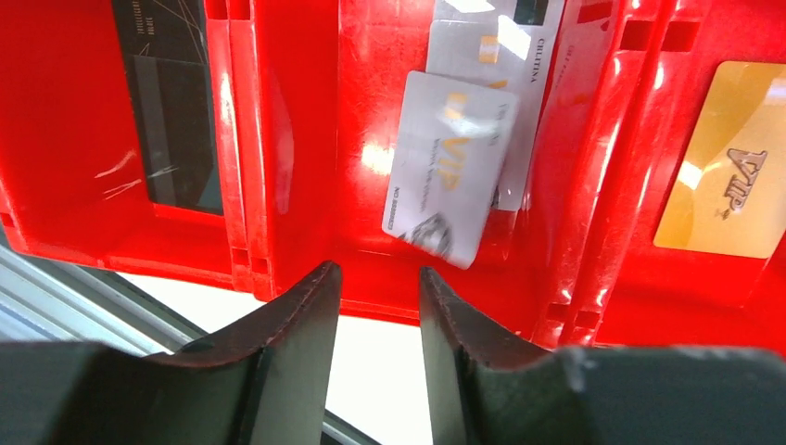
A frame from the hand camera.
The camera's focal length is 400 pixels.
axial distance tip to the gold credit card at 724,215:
4.4 centimeters
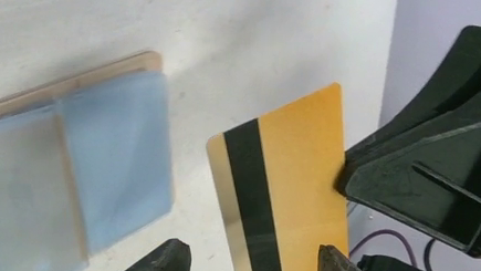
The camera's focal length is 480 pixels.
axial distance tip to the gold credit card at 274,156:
2.9 centimeters
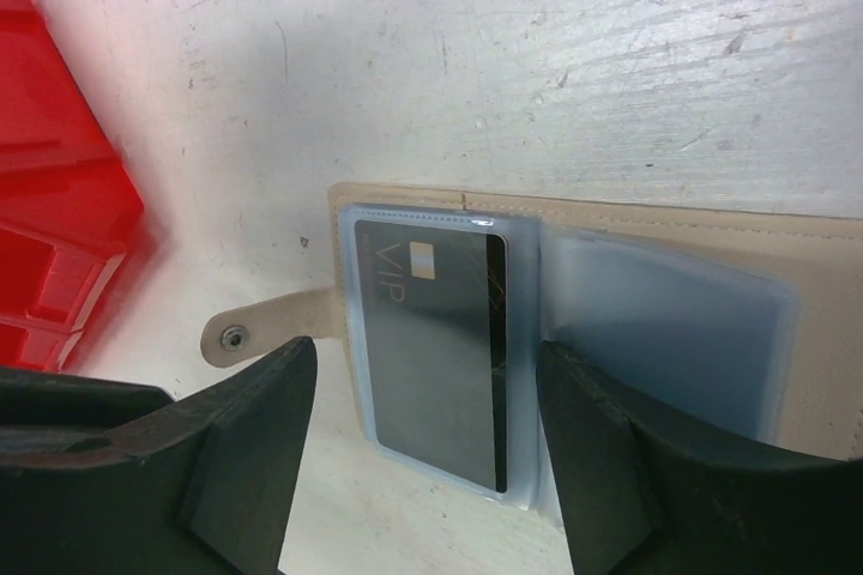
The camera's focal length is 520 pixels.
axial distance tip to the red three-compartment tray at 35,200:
10.4 centimeters
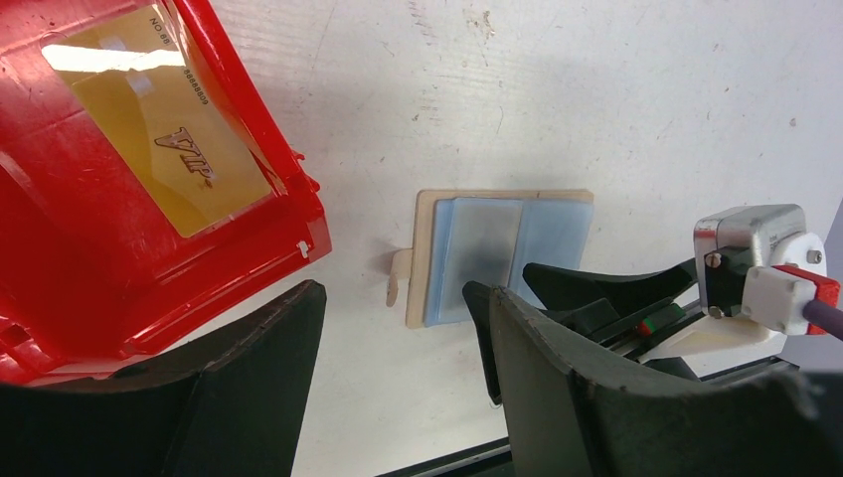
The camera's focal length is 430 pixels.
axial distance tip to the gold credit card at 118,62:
10.6 centimeters
